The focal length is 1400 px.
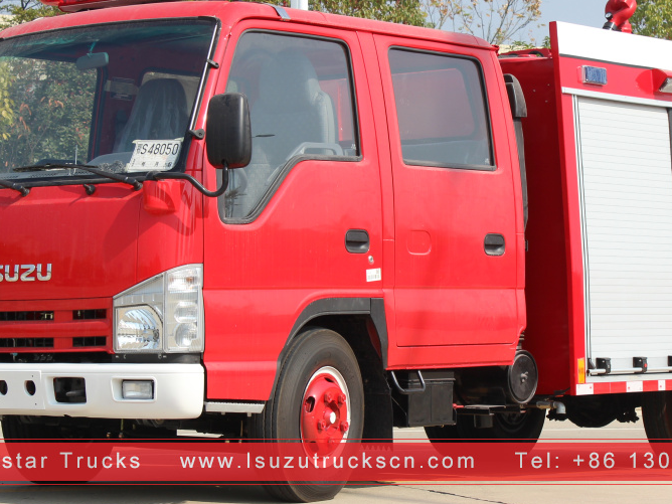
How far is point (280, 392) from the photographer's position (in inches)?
292

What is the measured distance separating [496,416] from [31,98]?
4850 mm

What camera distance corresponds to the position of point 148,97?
7.46m

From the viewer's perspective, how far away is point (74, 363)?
23.5 ft

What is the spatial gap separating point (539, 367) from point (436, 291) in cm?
132

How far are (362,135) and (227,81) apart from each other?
92 cm

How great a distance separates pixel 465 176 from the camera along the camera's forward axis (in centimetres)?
850

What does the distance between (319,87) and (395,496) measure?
2449 millimetres

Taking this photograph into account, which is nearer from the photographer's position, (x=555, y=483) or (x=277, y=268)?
(x=277, y=268)

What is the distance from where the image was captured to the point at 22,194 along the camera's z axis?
291 inches

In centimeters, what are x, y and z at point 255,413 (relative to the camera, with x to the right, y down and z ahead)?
(-42, 85, 736)

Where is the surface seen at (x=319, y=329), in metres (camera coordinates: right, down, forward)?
(-0.09, 0.43, 7.74)

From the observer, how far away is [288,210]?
7414 mm

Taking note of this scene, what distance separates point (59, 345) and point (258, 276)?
1.07 metres

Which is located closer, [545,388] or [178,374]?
[178,374]

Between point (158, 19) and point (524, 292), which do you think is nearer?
point (158, 19)

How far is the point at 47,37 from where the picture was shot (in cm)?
804

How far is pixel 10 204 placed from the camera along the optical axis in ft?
24.3

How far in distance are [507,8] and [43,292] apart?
25.2 metres

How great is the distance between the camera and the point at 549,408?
31.7 feet

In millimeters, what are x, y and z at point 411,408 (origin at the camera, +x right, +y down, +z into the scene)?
(449, 925, 8288)
